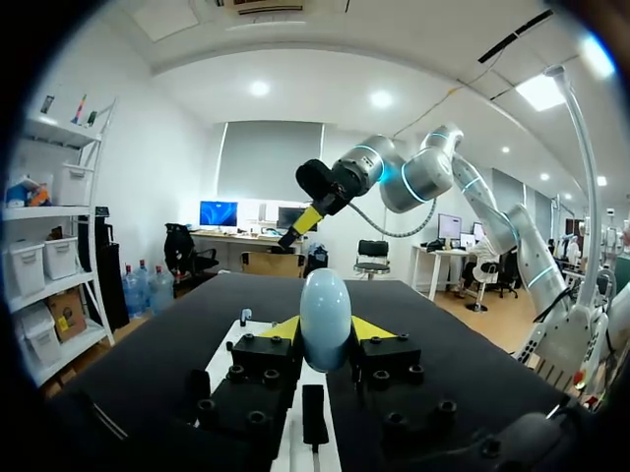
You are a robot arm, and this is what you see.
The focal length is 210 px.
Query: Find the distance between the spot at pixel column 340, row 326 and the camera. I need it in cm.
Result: 8.8 cm
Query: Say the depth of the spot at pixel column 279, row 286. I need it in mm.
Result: 609 mm
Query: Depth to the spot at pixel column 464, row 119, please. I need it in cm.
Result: 181.8 cm
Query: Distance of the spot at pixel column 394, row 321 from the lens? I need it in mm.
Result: 412 mm
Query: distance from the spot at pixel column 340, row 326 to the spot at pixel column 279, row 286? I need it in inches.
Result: 21.7 in
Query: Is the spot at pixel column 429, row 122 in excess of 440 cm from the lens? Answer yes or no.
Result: no
